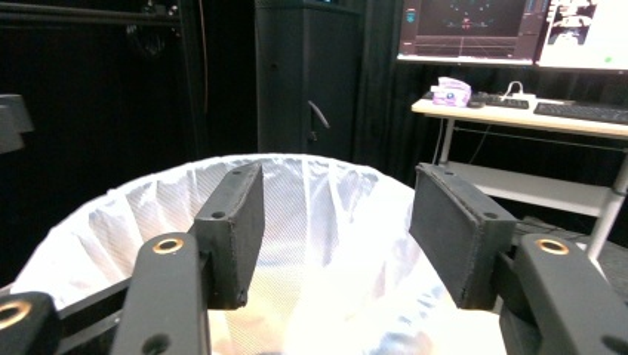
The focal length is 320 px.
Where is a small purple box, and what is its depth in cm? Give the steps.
Position in the image: (452, 92)
Edges: (449, 105), (452, 79)
Apparent size = sqrt((452 - 449)^2 + (105 - 79)^2) = 26 px
Actual size ≈ 11.3 cm
Depth = focal length * actual size / apparent size = 320 * 11.3 / 26 = 139.1 cm
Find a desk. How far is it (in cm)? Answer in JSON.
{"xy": [519, 111], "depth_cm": 128.2}
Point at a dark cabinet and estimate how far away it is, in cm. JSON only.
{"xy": [308, 73], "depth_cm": 151.5}
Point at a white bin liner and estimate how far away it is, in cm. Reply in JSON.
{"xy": [148, 215], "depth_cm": 25.2}
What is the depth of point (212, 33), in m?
1.422
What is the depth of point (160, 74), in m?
1.318
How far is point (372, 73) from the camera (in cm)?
205.6
